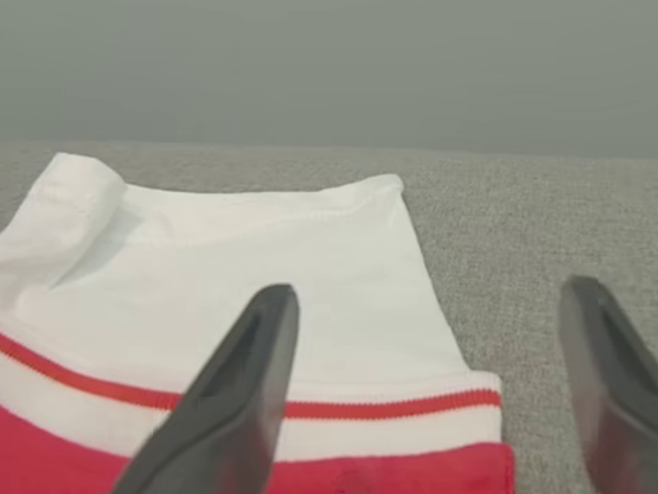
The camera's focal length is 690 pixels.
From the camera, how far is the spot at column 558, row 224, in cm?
22.1 centimetres
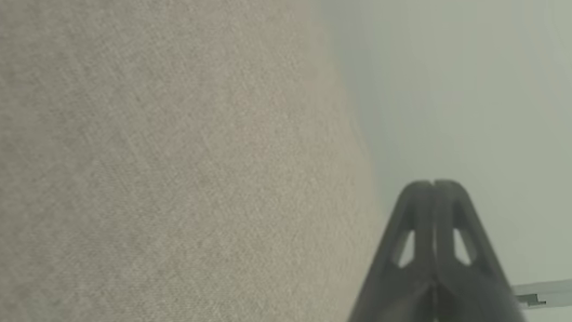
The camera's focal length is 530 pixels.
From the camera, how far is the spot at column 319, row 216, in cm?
32.9 centimetres
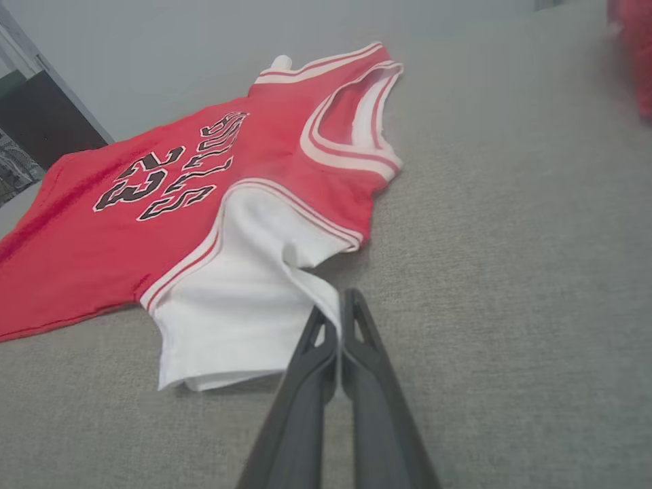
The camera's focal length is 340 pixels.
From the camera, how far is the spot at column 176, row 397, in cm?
16.0 centimetres
